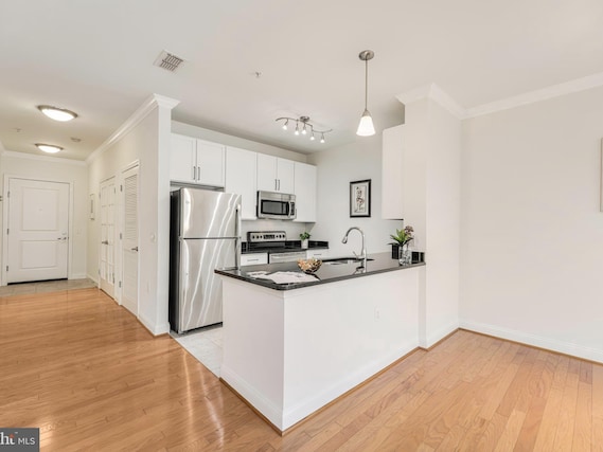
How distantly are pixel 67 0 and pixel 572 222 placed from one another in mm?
4350

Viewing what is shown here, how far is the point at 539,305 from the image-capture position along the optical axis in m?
2.98

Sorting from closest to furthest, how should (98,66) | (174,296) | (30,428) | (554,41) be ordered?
1. (30,428)
2. (554,41)
3. (98,66)
4. (174,296)

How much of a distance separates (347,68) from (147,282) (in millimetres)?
3154

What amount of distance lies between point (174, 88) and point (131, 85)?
1.29 ft

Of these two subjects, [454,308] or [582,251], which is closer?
[582,251]

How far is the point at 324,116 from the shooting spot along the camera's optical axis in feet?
12.2

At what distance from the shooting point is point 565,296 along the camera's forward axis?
2840mm

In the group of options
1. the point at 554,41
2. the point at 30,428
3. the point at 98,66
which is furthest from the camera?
the point at 98,66

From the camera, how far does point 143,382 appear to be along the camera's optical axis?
7.67ft

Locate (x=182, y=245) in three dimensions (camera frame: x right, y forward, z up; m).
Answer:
(-1.30, 3.28, -0.21)

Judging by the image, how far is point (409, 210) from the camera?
3076 millimetres

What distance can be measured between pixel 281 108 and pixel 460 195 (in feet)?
7.72

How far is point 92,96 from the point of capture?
3.22 meters

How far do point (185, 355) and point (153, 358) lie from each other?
0.93 feet

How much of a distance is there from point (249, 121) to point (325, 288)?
2.72 metres

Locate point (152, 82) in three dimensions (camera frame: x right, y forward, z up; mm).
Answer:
(-1435, 2878, 1385)

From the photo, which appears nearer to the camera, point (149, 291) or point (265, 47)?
point (265, 47)

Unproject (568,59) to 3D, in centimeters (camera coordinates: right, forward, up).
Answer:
(219, 241, 137)

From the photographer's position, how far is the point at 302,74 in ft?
8.84

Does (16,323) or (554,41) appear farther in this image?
(16,323)

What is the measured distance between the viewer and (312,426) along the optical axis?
1.83 m

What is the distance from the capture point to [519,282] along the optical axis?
311cm
